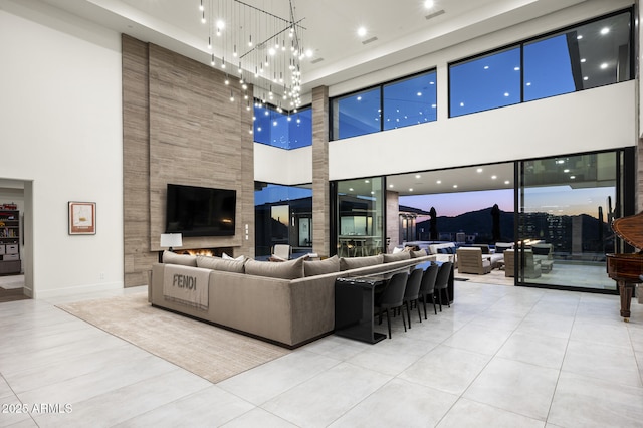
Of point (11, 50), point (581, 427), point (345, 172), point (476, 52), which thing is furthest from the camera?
point (345, 172)

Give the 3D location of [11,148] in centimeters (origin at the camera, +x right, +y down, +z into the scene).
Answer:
(-559, -119, 614)

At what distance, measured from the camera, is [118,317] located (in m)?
5.02

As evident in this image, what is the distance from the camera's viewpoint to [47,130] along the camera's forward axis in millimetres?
6551

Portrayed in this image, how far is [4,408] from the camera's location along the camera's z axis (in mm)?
2559

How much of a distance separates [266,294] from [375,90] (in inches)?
301

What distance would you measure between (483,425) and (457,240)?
16.9 metres

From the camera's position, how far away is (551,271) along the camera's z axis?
7.12 meters

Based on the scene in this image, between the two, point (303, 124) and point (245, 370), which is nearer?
point (245, 370)

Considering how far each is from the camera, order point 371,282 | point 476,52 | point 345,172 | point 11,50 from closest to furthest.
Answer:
point 371,282 < point 11,50 < point 476,52 < point 345,172

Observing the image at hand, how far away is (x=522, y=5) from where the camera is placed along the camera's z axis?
21.7ft

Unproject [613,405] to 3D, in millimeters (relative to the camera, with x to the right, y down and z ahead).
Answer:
(2185, 1433, 2547)

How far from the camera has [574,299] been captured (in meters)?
6.09

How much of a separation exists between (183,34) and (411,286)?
760 cm

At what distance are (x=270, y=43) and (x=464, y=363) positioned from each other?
8010 mm

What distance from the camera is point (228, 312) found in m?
4.34

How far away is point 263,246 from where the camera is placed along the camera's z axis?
11188 mm

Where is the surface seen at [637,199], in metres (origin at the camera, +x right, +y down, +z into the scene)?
(5.58, -0.26, 6.01)

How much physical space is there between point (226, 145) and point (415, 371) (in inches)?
316

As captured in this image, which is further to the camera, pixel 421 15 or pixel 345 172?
pixel 345 172

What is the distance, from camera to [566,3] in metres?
6.55

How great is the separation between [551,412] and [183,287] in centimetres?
448

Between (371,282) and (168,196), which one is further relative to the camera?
(168,196)
